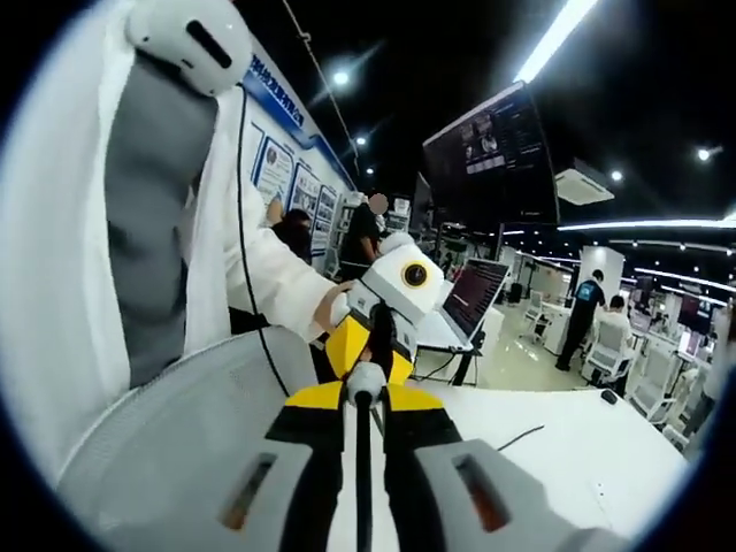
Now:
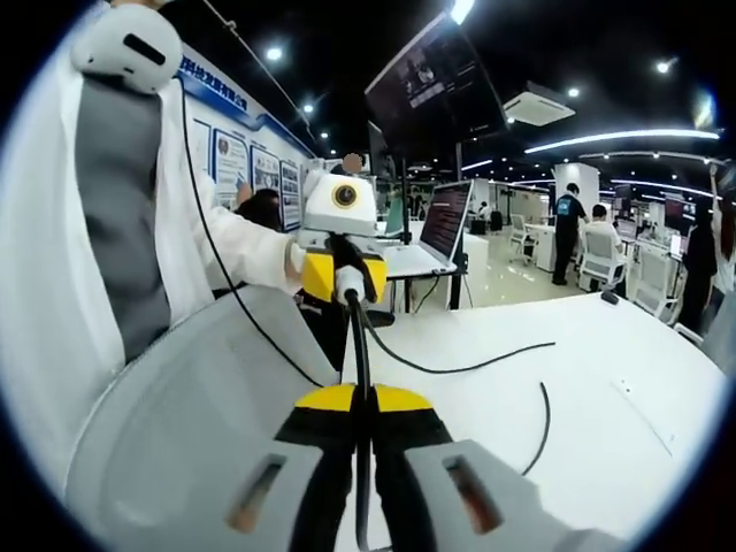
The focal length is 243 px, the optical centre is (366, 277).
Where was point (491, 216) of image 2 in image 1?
[511, 287]
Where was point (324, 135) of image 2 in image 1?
[370, 170]
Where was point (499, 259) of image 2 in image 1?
[510, 332]
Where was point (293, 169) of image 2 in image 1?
[332, 196]
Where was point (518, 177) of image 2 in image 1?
[545, 252]
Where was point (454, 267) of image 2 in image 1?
[471, 347]
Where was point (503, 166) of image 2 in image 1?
[533, 238]
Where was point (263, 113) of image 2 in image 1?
[317, 134]
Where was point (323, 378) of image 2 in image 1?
hidden
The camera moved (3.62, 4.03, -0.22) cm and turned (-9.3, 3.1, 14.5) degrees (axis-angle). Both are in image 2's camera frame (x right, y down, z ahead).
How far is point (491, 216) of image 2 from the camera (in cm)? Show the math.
Match in image 1: (511, 287)
Lens distortion: too large to triangulate
Depth ≈ 503.1 cm
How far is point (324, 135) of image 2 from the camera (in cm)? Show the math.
Match in image 1: (370, 170)
Lens distortion: too large to triangulate
Depth ≈ 428.0 cm
